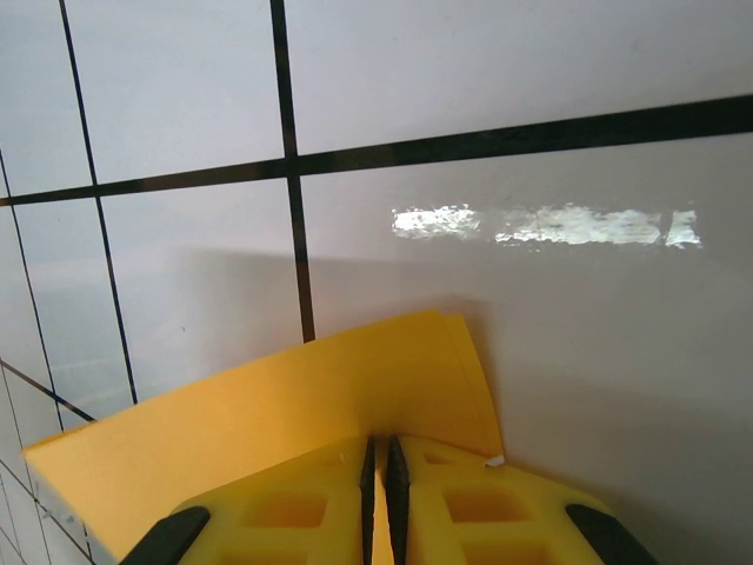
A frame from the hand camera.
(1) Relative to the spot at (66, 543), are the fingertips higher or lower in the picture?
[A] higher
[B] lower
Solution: [A] higher
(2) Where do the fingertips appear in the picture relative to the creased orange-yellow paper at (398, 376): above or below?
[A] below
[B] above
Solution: [A] below
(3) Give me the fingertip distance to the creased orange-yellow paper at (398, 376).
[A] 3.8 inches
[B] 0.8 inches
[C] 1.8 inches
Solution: [B] 0.8 inches
